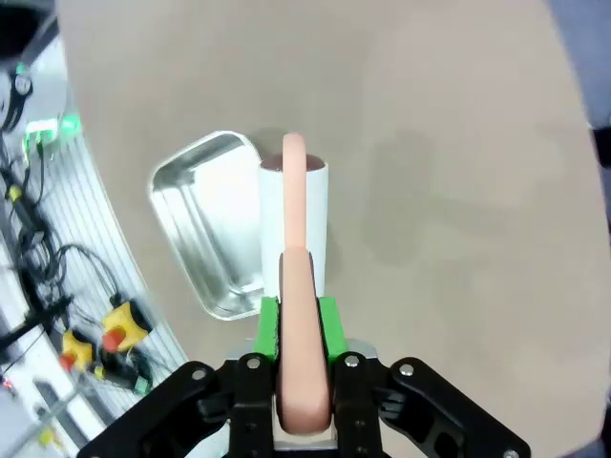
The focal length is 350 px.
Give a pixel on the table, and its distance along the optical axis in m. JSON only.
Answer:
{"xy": [458, 143], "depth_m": 0.320}

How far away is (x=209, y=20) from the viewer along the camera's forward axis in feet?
1.09

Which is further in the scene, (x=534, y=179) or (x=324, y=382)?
(x=534, y=179)

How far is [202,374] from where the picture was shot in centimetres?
9.7

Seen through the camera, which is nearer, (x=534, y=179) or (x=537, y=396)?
(x=534, y=179)

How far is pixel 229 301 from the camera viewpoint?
15.56 inches

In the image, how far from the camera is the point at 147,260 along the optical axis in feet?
1.44

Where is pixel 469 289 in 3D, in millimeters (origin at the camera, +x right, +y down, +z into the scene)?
(184, 62, 360)

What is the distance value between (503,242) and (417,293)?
11.3cm

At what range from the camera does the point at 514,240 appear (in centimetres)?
33.4

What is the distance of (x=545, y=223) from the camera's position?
0.32 m

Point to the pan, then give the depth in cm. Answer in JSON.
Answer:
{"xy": [205, 230], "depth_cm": 40.1}

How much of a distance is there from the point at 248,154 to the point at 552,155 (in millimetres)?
334

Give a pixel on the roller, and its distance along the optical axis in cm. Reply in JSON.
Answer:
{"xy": [294, 224], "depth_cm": 16.6}

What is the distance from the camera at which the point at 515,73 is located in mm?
284

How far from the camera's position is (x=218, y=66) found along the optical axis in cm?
34.7

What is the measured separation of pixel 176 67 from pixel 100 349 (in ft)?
2.27

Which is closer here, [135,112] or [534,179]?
[534,179]

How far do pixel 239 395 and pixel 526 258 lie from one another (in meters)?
0.36

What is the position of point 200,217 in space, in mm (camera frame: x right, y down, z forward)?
(-125, -21, 397)
